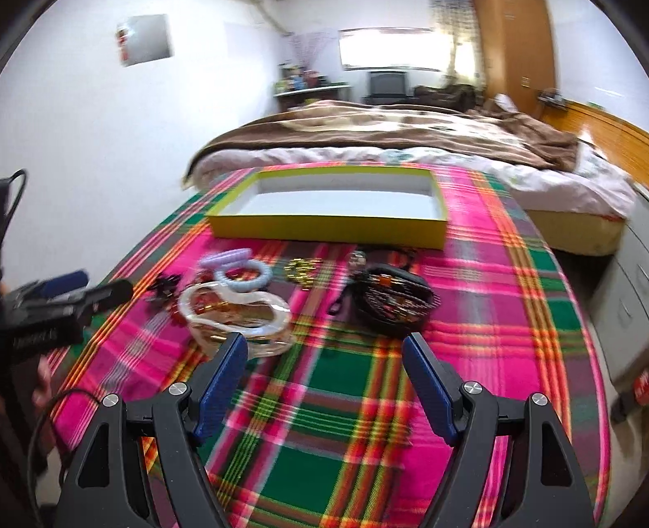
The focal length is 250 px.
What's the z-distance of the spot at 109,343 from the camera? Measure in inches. Roughly 7.2 in.
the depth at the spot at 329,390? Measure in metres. 0.145 m from the camera.
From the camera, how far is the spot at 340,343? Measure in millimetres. 172 mm or so.
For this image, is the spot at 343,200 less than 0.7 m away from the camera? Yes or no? Yes
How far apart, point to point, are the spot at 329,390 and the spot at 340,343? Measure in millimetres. About 36 mm.
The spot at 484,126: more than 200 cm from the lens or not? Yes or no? No
